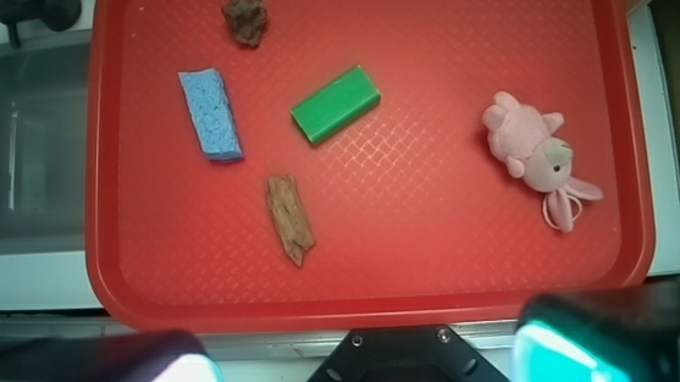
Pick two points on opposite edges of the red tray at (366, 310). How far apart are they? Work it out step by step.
True size ≈ 41.2 cm
Opposite edges: (88, 139), (635, 114)
Size in the image = √((635 − 88)² + (139 − 114)²) = 548 px
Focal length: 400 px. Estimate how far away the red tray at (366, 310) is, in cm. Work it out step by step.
Distance from the camera = focal length × true size / size in the image = 400 × 41.2 / 548 = 30.1 cm
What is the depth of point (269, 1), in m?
0.31
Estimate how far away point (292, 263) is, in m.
0.30
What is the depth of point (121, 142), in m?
0.30
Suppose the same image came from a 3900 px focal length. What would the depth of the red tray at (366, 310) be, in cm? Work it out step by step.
Distance from the camera = focal length × true size / size in the image = 3900 × 41.2 / 548 = 293.2 cm
